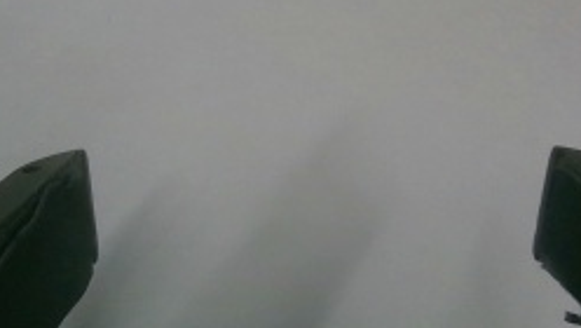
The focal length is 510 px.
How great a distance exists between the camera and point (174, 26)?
5.94 inches

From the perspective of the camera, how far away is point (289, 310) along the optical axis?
0.125 meters

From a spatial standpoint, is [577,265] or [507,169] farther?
[507,169]

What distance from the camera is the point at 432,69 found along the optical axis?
17.3 cm

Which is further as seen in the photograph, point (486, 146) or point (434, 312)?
point (486, 146)

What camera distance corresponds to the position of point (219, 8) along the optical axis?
15.9cm

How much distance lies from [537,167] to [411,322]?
7.1cm

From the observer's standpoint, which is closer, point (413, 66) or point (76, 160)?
point (76, 160)

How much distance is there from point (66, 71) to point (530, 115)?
149 mm

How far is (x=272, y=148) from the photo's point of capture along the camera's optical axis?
0.468 feet

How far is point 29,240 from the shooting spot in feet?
0.228

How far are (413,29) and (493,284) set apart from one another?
0.291 feet

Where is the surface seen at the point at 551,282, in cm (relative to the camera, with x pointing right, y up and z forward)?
(7.4, -3.4, 14.9)

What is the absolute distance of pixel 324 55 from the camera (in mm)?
163

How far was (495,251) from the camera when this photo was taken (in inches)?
5.84

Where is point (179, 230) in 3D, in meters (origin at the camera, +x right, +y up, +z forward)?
(-0.028, -0.016, 0.125)

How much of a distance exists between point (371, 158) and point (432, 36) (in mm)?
58

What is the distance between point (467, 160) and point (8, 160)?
0.130 meters

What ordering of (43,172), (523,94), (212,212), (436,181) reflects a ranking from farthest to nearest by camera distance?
(523,94) > (436,181) > (212,212) > (43,172)

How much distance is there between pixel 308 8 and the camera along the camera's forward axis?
17.0 cm

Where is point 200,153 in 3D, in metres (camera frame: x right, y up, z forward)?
(-0.024, 0.003, 0.136)

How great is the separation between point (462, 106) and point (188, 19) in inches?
3.65

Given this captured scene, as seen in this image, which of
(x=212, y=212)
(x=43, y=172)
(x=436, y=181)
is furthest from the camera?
(x=436, y=181)
